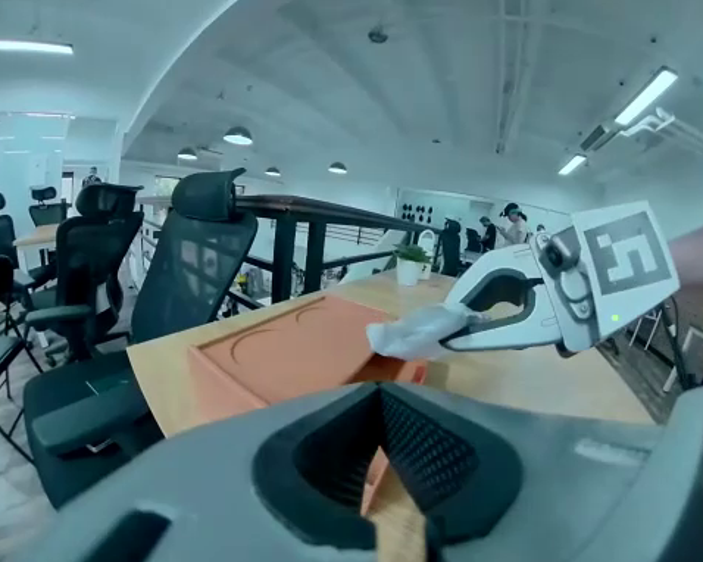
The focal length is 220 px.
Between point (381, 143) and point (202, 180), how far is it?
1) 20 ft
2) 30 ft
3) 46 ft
1) 20 ft

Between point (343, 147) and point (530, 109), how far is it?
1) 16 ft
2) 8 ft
1) 16 ft

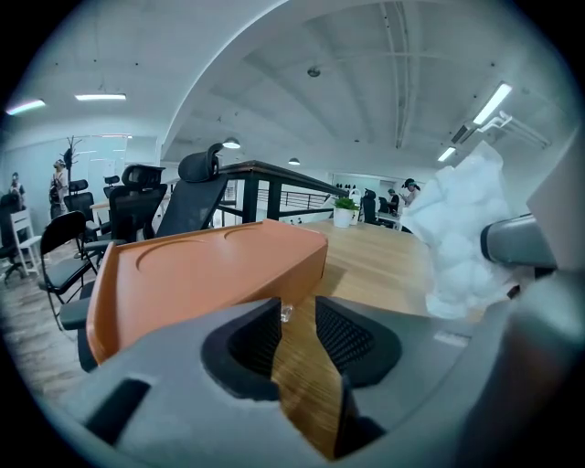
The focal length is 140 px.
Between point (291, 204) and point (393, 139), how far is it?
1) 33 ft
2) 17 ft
2) 17 ft

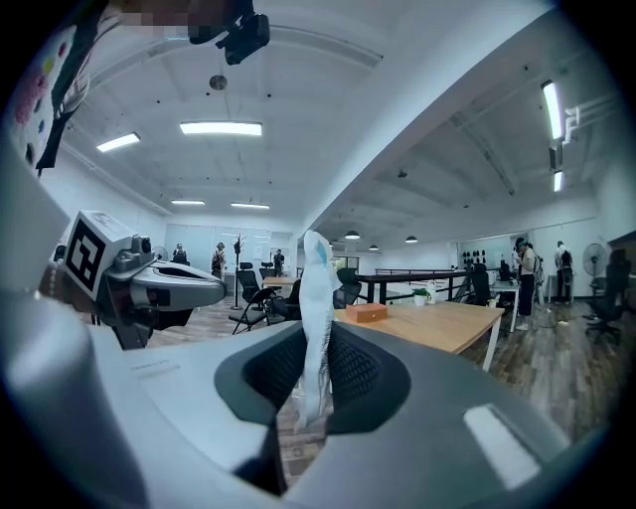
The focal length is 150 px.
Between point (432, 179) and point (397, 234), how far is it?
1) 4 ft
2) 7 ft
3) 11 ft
3) 11 ft

